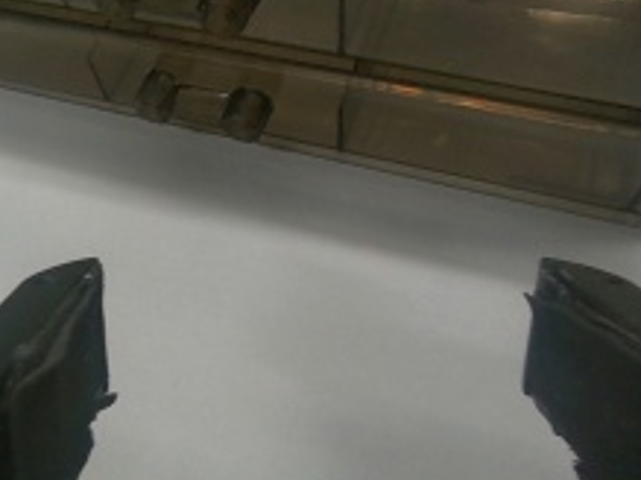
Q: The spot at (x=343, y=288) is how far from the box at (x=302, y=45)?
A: I get 5.9 centimetres.
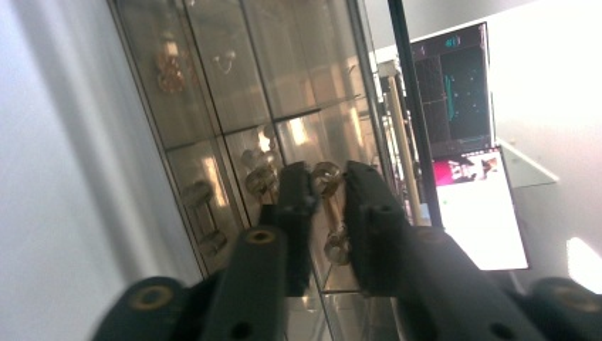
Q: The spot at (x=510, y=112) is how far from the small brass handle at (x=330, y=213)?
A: I get 338.5 centimetres.
